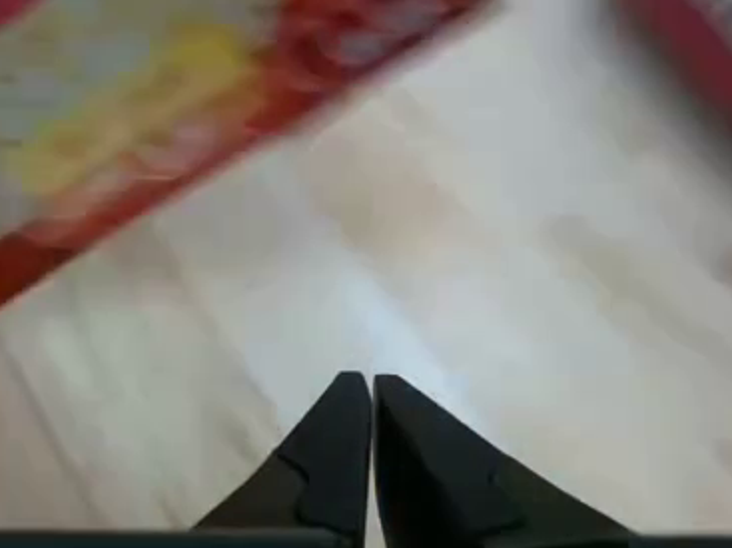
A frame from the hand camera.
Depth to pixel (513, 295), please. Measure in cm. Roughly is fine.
Roughly 18 centimeters.
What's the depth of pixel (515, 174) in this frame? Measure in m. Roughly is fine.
0.19 meters or so.
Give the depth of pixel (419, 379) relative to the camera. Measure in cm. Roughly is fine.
It's about 17 centimeters away.
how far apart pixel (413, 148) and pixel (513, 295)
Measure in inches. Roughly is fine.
Roughly 2 inches in a straight line.
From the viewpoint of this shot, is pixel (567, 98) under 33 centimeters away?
yes
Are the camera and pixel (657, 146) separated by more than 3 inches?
yes
